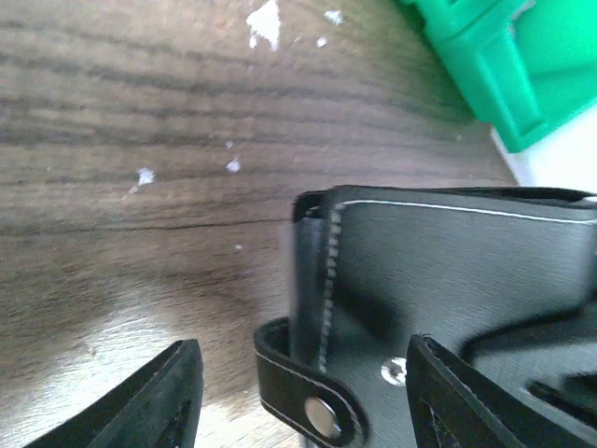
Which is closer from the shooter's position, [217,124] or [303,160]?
[217,124]

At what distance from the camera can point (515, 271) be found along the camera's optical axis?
89mm

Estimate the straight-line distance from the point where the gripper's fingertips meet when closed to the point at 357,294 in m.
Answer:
0.022

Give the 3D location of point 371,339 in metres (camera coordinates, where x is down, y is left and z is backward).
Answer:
(0.030, -0.018, -0.097)

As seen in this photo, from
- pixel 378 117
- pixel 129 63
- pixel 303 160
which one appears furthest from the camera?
pixel 378 117

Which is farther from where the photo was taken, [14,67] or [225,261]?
[225,261]

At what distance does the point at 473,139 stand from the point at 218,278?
0.772 feet

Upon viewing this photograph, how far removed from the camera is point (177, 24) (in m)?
0.118

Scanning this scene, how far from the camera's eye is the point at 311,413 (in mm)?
97

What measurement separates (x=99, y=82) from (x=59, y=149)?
0.074ft

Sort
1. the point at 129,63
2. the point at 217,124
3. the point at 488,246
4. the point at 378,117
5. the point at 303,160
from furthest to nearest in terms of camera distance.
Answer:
the point at 378,117 → the point at 303,160 → the point at 217,124 → the point at 129,63 → the point at 488,246

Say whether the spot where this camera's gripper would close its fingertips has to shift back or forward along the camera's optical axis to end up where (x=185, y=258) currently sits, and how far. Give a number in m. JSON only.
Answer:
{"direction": "forward", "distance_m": 0.030}

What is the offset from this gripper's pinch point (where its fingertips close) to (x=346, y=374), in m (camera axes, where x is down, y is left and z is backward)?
(0.006, -0.012, -0.006)

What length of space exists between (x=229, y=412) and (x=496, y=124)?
9.40 inches

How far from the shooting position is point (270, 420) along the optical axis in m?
0.156

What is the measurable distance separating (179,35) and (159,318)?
93 millimetres

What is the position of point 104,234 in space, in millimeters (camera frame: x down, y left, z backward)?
(2, 58, -107)

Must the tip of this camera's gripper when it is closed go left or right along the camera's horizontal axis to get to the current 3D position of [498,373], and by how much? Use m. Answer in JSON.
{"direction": "right", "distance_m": 0.051}

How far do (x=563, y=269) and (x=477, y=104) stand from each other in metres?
0.199

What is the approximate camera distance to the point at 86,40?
10.0 centimetres

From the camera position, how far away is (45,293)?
3.84 inches

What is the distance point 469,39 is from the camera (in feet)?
0.608

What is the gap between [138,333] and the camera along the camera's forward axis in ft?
0.378

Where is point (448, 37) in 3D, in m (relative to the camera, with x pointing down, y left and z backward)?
(-0.100, -0.077, -0.191)

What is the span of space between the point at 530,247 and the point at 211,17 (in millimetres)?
122

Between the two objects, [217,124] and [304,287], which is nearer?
[304,287]

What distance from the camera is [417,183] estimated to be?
22.7 cm
